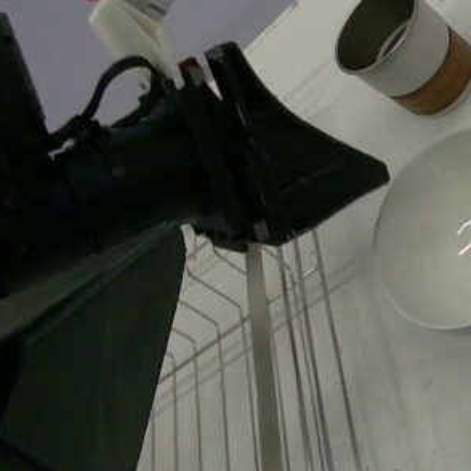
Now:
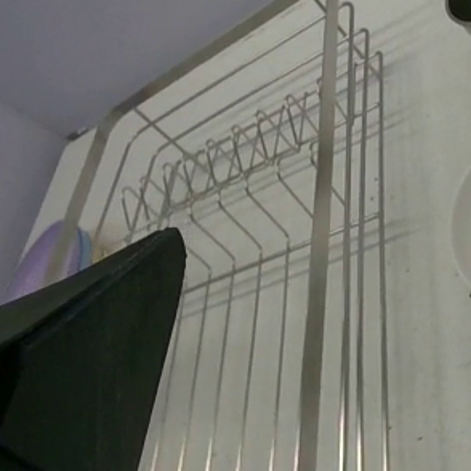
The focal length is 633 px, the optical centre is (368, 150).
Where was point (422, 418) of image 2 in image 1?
[393, 452]
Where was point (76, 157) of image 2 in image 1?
hidden
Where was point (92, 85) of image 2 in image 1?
hidden
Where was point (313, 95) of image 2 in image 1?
hidden
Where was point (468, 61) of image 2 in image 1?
[374, 105]
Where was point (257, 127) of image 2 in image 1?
hidden
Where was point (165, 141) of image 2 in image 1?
hidden
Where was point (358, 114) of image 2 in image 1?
hidden
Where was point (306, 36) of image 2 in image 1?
hidden
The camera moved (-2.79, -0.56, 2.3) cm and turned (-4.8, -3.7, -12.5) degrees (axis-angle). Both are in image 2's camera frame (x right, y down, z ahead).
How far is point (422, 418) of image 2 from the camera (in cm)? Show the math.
Match in image 1: (393, 452)
Lens distortion: small
Corrected for the turn = (393, 452) rotated by (4.8, 3.7, 12.5) degrees = (374, 393)
Disparity in x = 374 - 422 = -48 px
Pixels from centre = 374 - 368 = 6 px
Depth = (focal length * move right - pixels from centre * move ahead) / disparity = (633 * (-2.79) - 6 * 2.3) / (-48) = (-1766.07 - 13.8) / (-48) = -1779.87 / (-48) = 37.1 cm
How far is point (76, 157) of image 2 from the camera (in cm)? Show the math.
Match in image 1: hidden, so can't triangulate
Depth ≈ 95.0 cm
